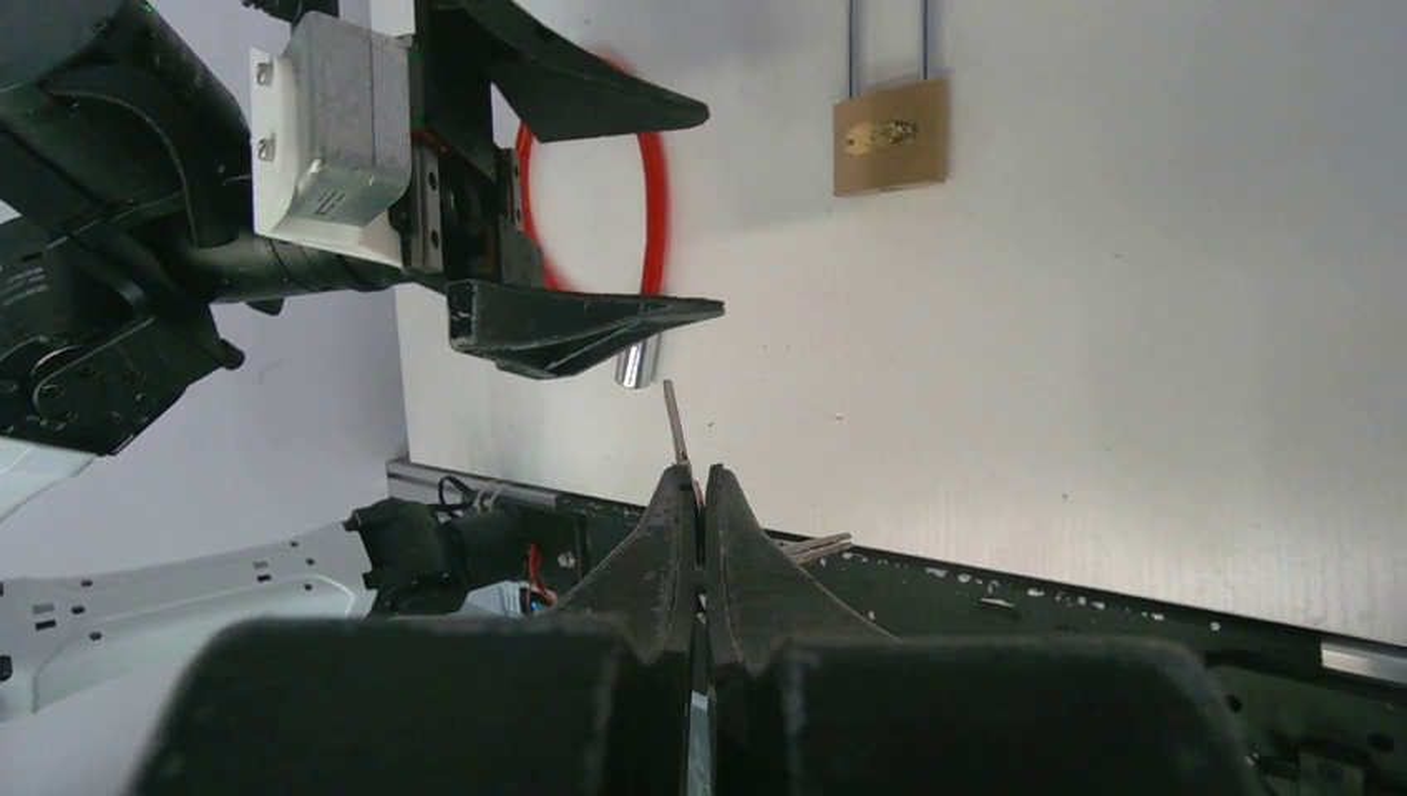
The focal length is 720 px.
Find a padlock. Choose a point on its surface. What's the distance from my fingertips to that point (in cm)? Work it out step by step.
Where the fingertips would meet: pixel (701, 479), depth: about 14.9 cm
Padlock: pixel (891, 123), depth: about 33.2 cm
Forward = object depth - fingertip depth = 33.2 - 14.9 = 18.3 cm
Right of the fingertips: about 8.6 cm
Down from the fingertips: about -14.5 cm
Distance = sqrt(forward^2 + right^2 + down^2) = sqrt(18.3^2 + 8.6^2 + (-14.5)^2) = 24.9 cm
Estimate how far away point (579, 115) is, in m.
0.30
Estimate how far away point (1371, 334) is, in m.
0.23
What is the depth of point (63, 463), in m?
0.28
